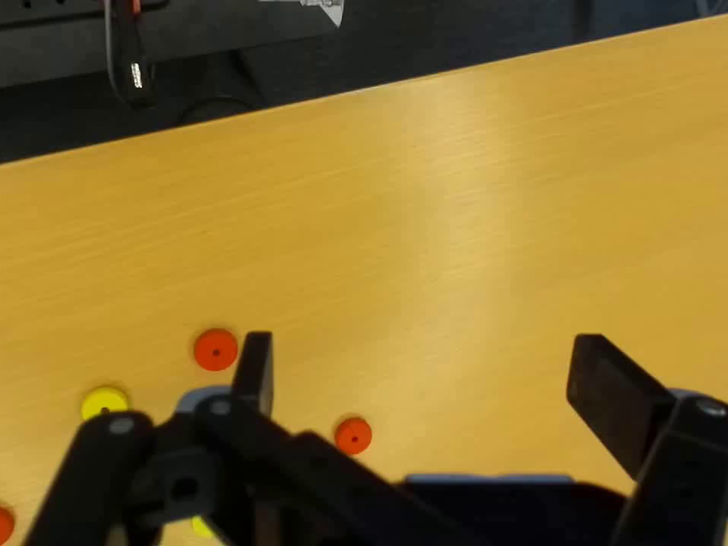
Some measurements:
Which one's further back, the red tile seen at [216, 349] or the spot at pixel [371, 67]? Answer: the spot at pixel [371, 67]
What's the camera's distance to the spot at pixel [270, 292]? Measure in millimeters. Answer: about 478 mm
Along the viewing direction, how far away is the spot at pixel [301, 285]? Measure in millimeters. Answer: about 487 mm
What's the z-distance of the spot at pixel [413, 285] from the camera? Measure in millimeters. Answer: about 525 mm
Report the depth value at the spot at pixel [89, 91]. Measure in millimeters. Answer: about 1094 mm
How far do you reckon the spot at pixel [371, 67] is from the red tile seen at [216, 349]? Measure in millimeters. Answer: about 966 mm
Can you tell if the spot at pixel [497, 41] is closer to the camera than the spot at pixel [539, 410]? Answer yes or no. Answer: no
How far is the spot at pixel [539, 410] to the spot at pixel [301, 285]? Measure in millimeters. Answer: about 314 mm
